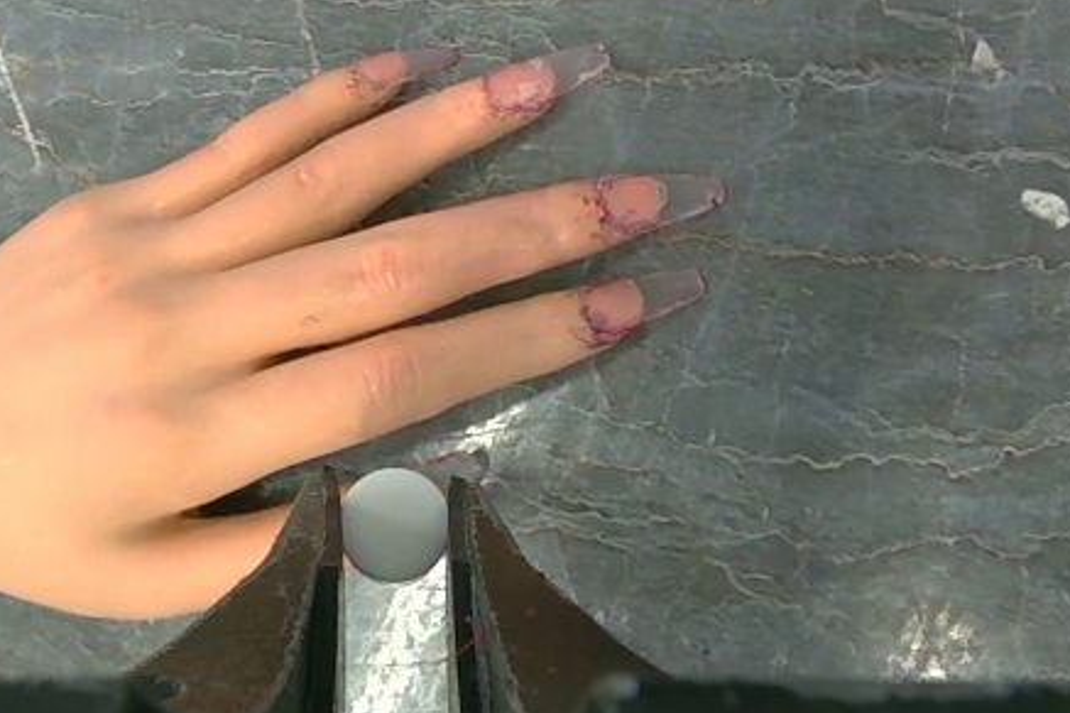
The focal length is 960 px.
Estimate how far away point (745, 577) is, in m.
0.169
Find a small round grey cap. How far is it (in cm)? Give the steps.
Location: (397, 510)
Edge pixels: (395, 469), (395, 581)
Span in pixels = 581 - 469 = 112 px
True span ≈ 1.5 cm
Depth = focal length * true span / span in pixels = 960 * 1.5 / 112 = 12.9 cm
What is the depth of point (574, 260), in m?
0.182
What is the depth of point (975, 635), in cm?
15.5
